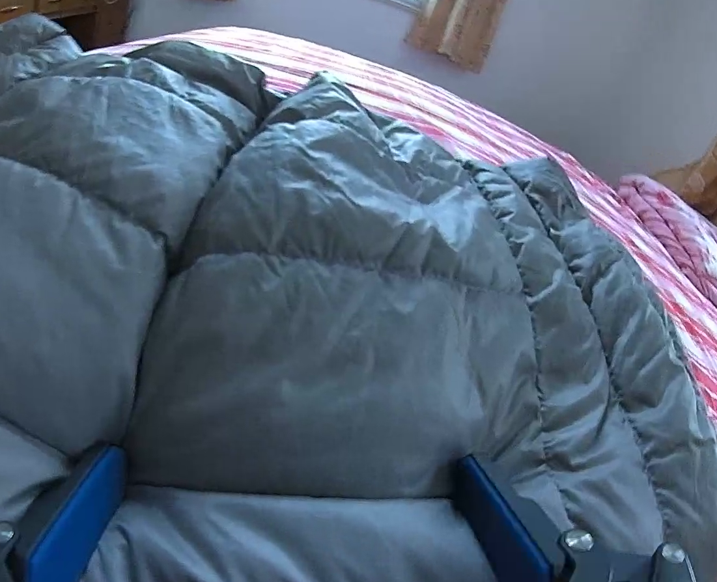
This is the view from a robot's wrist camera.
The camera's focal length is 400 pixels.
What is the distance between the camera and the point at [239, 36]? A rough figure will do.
About 88 cm.
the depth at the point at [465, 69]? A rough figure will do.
About 188 cm.
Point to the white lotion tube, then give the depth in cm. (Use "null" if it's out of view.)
null
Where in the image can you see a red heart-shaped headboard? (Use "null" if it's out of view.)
null
